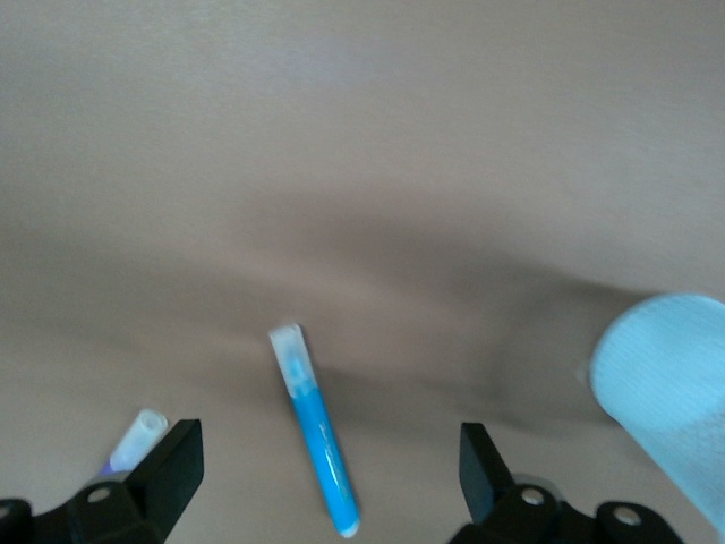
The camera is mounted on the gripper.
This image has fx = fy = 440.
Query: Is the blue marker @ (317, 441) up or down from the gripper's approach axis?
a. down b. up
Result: a
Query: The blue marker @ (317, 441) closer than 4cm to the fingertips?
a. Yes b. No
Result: b
